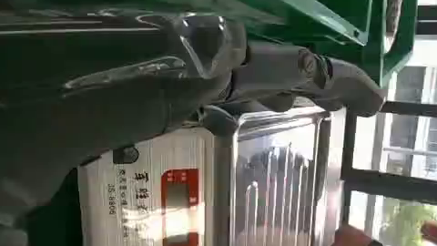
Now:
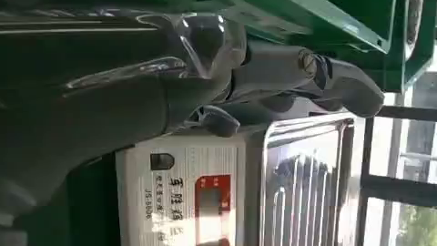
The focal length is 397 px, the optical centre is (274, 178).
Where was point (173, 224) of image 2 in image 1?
[138, 220]
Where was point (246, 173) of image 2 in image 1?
[215, 166]
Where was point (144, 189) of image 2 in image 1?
[107, 183]
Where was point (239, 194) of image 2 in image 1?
[208, 188]
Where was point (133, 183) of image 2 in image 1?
[95, 178]
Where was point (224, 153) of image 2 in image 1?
[191, 146]
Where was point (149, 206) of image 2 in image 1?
[113, 201]
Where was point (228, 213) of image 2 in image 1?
[196, 208]
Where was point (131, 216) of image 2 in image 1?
[94, 212]
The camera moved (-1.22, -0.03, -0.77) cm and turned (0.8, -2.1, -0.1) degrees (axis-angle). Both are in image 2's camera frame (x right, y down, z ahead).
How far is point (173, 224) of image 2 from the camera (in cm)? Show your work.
In image 1: (138, 220)
Lens distortion: small
Without the rotation = (138, 220) rotated by (-0.8, 2.1, 0.1) degrees = (154, 225)
Parallax in x = 154 - 173 = -19 px
Pixels from centre = 154 - 274 = -120 px
Depth = (focal length × move right - pixels from centre × move ahead) / parallax = (397 × (-1.22) - (-120) × (-0.77)) / (-19) = (-484.34 - 92.4) / (-19) = -576.74 / (-19) = 30.4 cm
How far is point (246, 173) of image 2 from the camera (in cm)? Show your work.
In image 1: (215, 166)
Lens distortion: small
Without the rotation = (215, 166) rotated by (-0.8, 2.1, 0.1) degrees = (230, 172)
Parallax in x = 230 - 246 = -16 px
Pixels from centre = 230 - 274 = -44 px
Depth = (focal length × move right - pixels from centre × move ahead) / parallax = (397 × (-1.22) - (-44) × (-0.77)) / (-16) = (-484.34 - 33.88) / (-16) = -518.22 / (-16) = 32.4 cm
